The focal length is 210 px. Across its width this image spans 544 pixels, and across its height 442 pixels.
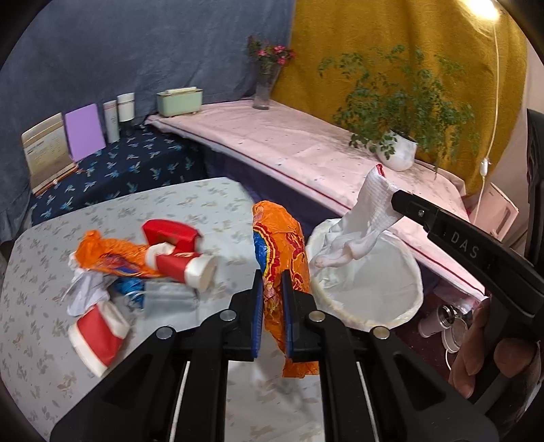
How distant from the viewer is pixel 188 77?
79.6cm

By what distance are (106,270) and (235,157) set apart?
1.488 ft

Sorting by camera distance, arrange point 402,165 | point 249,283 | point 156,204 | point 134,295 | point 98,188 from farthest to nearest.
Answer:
1. point 402,165
2. point 98,188
3. point 156,204
4. point 249,283
5. point 134,295

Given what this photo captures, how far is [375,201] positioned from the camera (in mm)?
147

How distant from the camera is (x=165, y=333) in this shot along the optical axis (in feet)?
0.20

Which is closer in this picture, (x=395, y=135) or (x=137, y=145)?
(x=395, y=135)

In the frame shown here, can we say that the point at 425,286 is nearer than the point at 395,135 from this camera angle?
Yes

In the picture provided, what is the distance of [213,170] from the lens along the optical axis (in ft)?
2.80

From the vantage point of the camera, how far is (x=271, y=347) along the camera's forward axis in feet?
0.76

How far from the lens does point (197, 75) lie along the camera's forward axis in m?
0.82

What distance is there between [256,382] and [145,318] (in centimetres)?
16.5

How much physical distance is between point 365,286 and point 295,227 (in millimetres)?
440

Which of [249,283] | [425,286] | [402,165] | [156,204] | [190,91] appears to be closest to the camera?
[249,283]

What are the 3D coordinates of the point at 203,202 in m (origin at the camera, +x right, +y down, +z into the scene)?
(-0.144, -0.039, 0.420)

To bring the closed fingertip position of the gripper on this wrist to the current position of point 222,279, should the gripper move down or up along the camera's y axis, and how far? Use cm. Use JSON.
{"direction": "down", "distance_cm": 5.2}

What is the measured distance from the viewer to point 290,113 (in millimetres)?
1044

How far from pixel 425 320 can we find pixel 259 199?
0.77 meters

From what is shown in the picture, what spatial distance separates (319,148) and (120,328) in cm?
71.3

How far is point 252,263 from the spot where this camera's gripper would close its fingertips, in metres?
0.20

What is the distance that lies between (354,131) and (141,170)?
2.423ft

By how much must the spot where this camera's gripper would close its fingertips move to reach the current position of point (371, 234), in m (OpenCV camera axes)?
(0.076, -0.024, 0.017)

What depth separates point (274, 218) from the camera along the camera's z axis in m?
0.14

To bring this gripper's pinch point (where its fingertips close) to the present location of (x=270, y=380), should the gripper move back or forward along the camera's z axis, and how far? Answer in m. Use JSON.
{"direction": "forward", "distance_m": 0.066}

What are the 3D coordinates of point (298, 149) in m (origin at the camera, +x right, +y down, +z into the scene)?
(0.082, -0.224, 0.630)

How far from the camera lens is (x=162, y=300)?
22.9 centimetres

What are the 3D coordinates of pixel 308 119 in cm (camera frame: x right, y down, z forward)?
(18.6, -53.4, 99.7)
